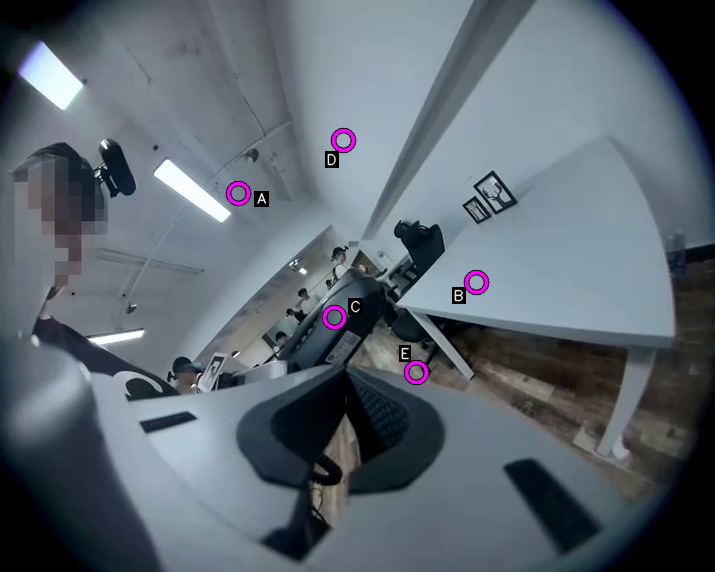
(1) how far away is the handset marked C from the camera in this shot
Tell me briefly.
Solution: Depth: 0.16 meters.
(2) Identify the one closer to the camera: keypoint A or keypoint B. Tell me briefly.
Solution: Keypoint B is closer.
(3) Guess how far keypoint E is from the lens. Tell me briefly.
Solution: It's roughly 1.39 meters from the lens.
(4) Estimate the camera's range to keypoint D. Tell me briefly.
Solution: Somewhere near 1.33 meters.
